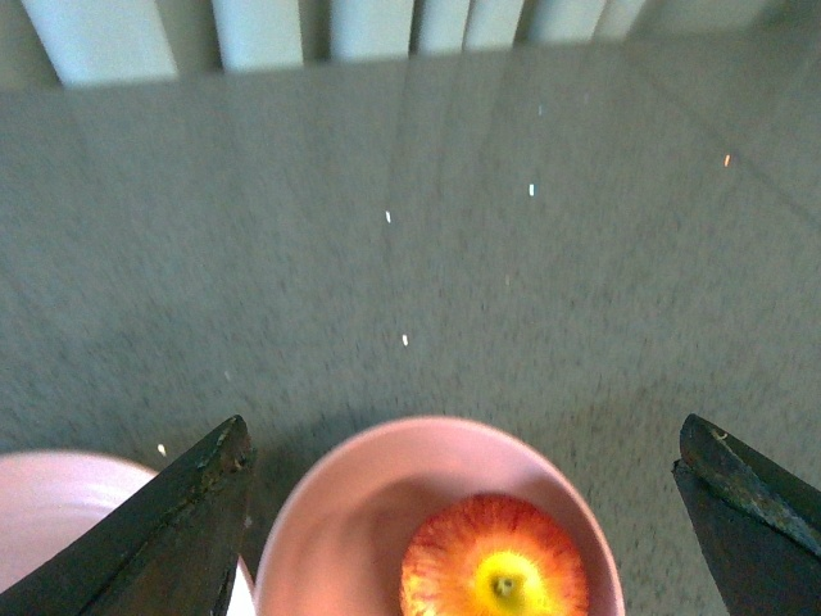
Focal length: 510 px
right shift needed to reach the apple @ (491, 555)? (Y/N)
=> Y
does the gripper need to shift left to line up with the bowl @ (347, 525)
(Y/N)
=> Y
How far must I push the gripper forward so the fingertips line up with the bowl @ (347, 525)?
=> That'd be 6.8 centimeters.
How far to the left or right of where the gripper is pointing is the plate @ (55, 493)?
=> For the plate @ (55, 493): 15.8 centimeters left.
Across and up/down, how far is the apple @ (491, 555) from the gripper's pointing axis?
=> It's 2.0 centimeters right and 9.6 centimeters down.
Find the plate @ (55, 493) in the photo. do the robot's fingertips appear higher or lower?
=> In the photo, the robot's fingertips appear higher than the plate @ (55, 493).
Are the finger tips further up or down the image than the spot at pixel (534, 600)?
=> In the image, the finger tips appear further up.
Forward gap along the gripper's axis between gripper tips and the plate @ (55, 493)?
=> Around 7.1 centimeters to go.
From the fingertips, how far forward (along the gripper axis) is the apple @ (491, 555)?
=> I'd say 3.8 centimeters.
